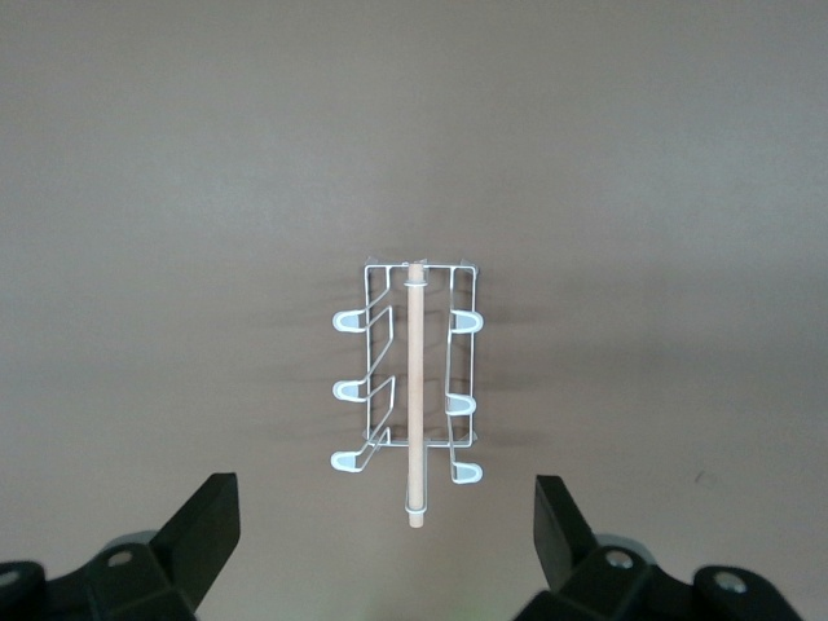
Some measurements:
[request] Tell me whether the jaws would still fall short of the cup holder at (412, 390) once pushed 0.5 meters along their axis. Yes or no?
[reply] No.
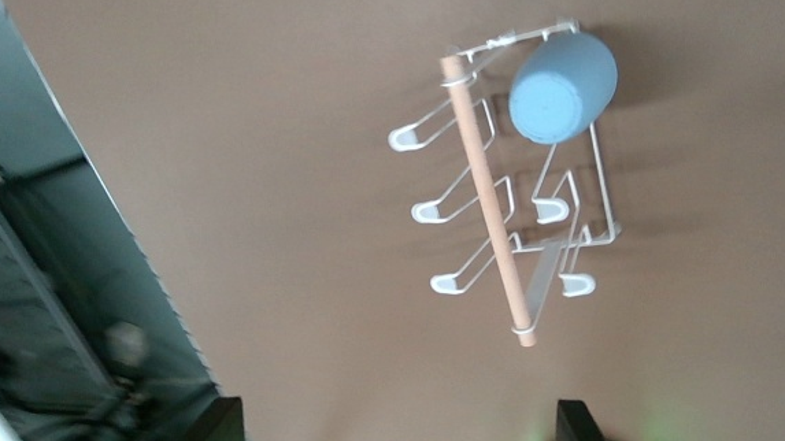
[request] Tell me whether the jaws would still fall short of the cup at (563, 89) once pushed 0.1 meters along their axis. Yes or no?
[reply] Yes.
